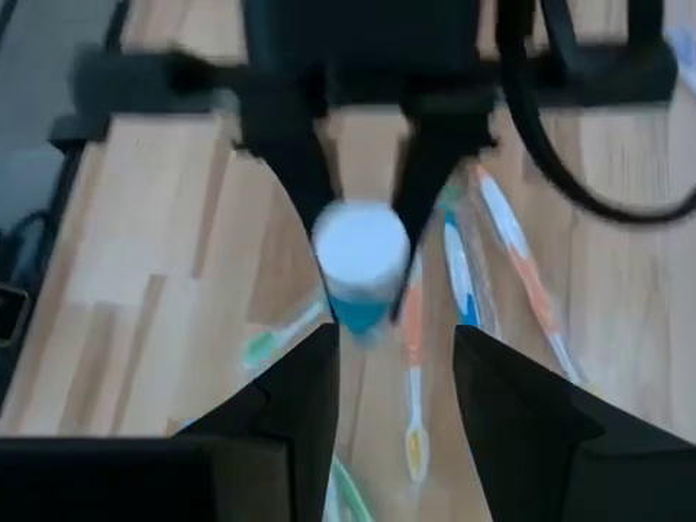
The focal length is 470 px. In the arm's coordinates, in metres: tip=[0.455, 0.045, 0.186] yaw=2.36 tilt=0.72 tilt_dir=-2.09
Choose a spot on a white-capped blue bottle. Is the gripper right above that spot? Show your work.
White-capped blue bottle: at (360, 234)
Going straight down, the gripper lands at: (441, 392)
Gap right in the image ≈ -0.008 m
Gap up in the image ≈ 0.027 m
Image right, in the arm's axes = (cos(yaw), sin(yaw)) = (cos(2.36), sin(2.36)) = (-0.710, 0.704)
Image up, in the arm's axes = (-sin(yaw), cos(yaw)) = (-0.704, -0.710)
Move = gap right × image right + gap up × image up = -0.008 × (-0.710, 0.704) + 0.027 × (-0.704, -0.710) = (-0.013, -0.025) m
Goal = tip + move = (0.455, 0.045) + (-0.013, -0.025) = (0.442, 0.020) m
Length of the move = √((-0.013)² + (-0.025)²) = 0.028 m
Lined up (within 0.02 m)? 0.028 ≥ 0.02, so no
